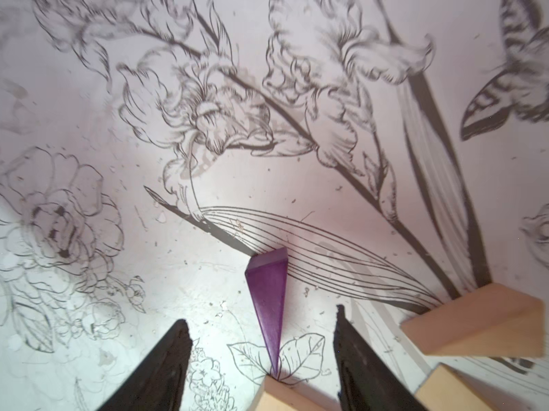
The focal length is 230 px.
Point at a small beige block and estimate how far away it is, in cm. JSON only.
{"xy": [491, 323], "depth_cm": 12.3}
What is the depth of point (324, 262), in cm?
15.5
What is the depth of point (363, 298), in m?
0.154
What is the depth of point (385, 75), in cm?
15.0
